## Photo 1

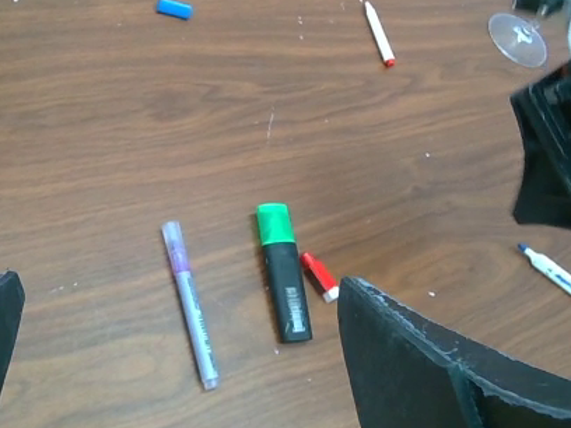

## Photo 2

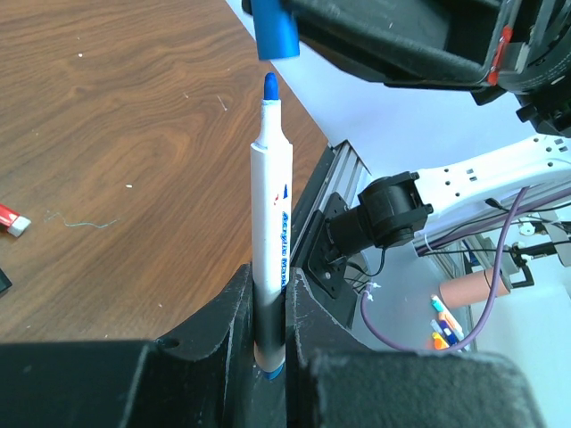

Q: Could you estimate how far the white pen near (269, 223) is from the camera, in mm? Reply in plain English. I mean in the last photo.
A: The white pen near (269, 223) is at a depth of 106 mm.
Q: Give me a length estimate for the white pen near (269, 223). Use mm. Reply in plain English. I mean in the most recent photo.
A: The maximum extent of the white pen near (269, 223) is roughly 104 mm.
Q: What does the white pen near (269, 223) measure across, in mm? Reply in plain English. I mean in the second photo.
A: The real width of the white pen near (269, 223) is roughly 12 mm.
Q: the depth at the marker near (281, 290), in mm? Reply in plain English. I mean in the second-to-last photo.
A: From where the picture was taken, the marker near (281, 290) is about 396 mm away.
